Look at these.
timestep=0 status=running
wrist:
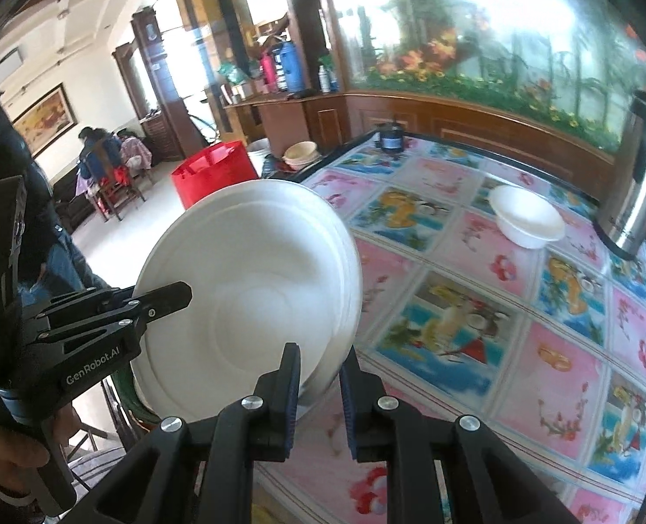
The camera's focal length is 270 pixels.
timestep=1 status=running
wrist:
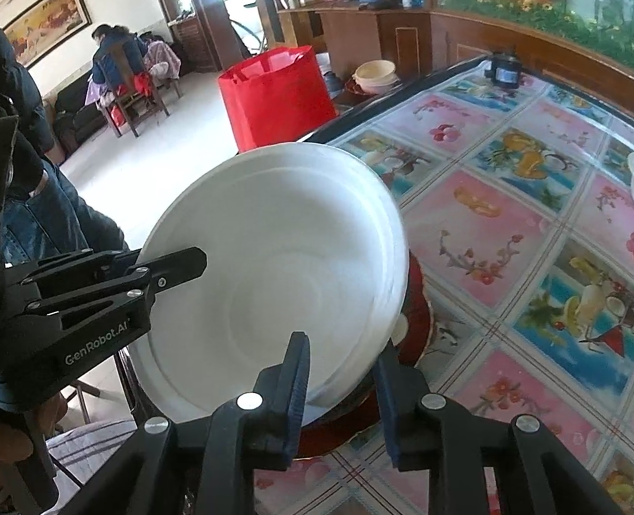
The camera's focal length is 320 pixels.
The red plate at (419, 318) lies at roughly 181 millimetres from the camera.
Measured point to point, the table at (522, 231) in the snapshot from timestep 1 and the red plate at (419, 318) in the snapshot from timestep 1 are 164 millimetres apart.
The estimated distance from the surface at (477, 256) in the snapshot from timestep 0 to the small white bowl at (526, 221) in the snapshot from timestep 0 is 118 millimetres.
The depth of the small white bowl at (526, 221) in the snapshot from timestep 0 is 321 millimetres.
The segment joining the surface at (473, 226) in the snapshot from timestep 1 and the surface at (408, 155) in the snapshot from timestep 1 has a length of 129 millimetres.
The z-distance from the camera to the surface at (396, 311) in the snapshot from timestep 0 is 280 millimetres.
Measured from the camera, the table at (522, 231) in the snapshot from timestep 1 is 255 millimetres away.
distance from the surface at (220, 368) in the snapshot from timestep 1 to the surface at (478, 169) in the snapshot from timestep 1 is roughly 323 millimetres
